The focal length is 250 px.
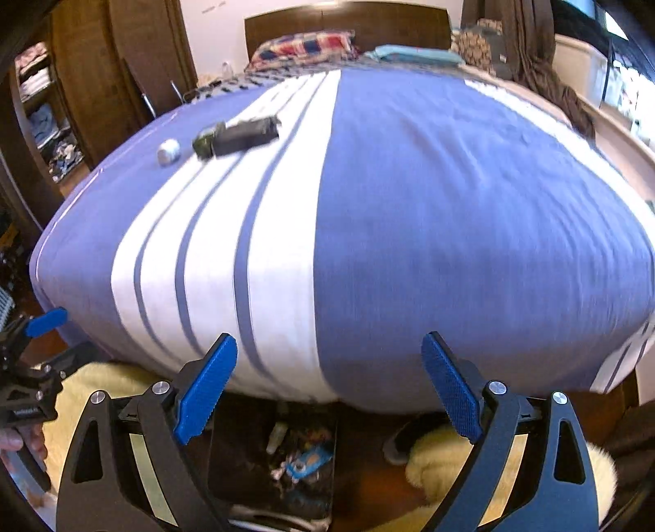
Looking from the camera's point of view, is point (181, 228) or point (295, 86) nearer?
point (181, 228)

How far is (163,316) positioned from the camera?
16.9cm

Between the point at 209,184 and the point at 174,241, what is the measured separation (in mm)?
78

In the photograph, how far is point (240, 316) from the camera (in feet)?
0.513

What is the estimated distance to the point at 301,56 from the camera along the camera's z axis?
3.530ft

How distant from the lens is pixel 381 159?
19.8 centimetres

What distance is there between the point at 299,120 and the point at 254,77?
1131 mm

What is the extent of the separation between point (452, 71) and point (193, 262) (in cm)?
140.0

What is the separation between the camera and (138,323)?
0.179m

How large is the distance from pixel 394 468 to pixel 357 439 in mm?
111

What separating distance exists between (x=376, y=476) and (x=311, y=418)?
0.202 metres

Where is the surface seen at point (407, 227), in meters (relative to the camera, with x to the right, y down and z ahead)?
(0.050, -0.026, 0.150)

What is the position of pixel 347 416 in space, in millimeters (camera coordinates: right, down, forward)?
(45, 328, 494)

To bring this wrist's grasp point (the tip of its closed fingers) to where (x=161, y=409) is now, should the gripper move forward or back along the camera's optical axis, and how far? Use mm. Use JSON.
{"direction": "back", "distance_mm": 73}

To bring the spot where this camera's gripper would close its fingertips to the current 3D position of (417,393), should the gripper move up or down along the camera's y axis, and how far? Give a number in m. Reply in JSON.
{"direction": "down", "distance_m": 0.058}

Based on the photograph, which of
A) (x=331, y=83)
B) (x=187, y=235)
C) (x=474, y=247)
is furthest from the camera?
(x=331, y=83)

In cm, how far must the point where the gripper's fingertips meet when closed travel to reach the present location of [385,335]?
3.5

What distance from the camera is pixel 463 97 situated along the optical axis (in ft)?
1.382

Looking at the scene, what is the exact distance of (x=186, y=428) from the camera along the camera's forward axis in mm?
58

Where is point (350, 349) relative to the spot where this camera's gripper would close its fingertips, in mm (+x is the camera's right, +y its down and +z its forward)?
(13, 12, 18)

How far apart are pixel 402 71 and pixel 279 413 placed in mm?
1129

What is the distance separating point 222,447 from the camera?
18.13 inches

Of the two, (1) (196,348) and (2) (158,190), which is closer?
(1) (196,348)

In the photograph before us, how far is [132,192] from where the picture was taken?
0.880ft

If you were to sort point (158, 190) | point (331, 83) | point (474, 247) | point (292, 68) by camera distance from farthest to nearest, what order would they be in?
point (292, 68), point (331, 83), point (158, 190), point (474, 247)

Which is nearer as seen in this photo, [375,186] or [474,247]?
[474,247]

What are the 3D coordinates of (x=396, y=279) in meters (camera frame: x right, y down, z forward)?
(0.039, 0.005, 0.141)
